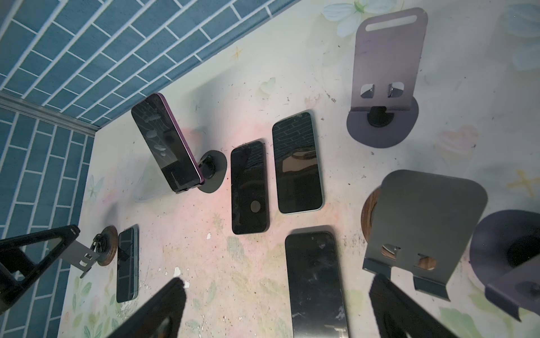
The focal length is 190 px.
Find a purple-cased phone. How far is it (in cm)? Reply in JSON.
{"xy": [150, 111], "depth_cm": 30.1}
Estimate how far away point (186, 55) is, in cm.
50.7
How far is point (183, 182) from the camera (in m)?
0.332
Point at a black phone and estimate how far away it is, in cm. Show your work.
Position in the image: (248, 168)
Endpoints: (246, 144), (251, 233)
Size in pixels = √((251 - 246)² + (233 - 144)²) = 89 px
Physical size ≈ 14.7 cm
Distance = focal length × physical size / size in pixels = 190 × 14.7 / 89 = 31.4 cm
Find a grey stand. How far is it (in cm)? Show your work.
Position in the image: (428, 209)
Endpoints: (404, 269), (441, 175)
Size in pixels = √((441 - 404)² + (269 - 175)²) = 101 px
Physical size ≈ 9.0 cm
Distance = focal length × physical size / size in pixels = 190 × 9.0 / 101 = 16.9 cm
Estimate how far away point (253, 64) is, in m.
0.400
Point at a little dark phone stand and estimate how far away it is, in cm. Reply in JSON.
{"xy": [379, 100], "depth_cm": 20.9}
